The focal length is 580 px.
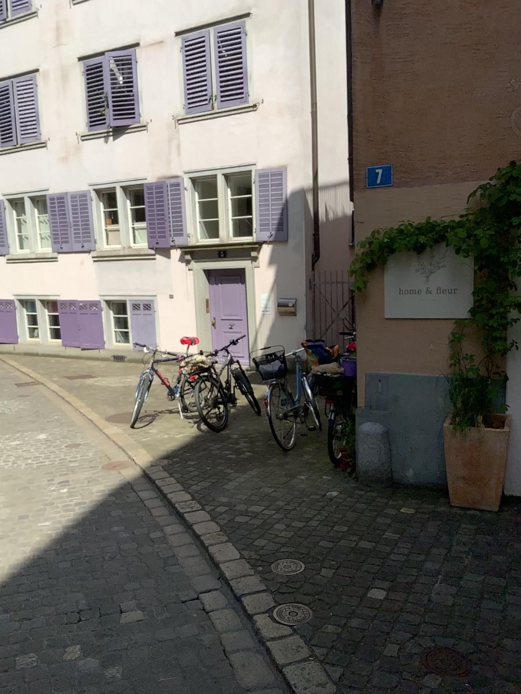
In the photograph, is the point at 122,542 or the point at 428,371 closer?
the point at 122,542

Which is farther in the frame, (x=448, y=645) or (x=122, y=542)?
(x=122, y=542)

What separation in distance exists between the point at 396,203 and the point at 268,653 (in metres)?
3.26

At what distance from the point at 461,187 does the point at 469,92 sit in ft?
2.15

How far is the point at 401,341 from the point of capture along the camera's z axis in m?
4.62

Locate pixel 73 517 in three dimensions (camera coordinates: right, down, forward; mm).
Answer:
(-1368, 1257, 4219)

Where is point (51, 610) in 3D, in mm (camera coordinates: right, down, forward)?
(-1071, 1353, 2961)

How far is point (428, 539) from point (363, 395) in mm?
1473

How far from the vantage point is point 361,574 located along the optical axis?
3129 mm

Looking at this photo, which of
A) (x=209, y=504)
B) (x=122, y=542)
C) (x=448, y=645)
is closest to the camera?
(x=448, y=645)

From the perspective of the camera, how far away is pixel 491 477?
4086 mm

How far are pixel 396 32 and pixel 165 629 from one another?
13.9 feet

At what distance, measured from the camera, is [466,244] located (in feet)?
13.4

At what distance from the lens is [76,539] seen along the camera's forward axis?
12.6ft

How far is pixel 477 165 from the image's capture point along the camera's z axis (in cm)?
418

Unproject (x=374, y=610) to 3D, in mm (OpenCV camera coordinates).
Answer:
(539, 1266, 2771)

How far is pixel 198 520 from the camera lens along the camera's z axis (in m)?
4.06

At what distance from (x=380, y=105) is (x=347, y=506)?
301 centimetres

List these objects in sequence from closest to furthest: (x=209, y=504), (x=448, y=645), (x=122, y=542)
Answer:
(x=448, y=645)
(x=122, y=542)
(x=209, y=504)

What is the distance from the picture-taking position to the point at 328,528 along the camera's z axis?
379 centimetres

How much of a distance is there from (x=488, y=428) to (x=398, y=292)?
1.21 m

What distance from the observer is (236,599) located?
298 cm
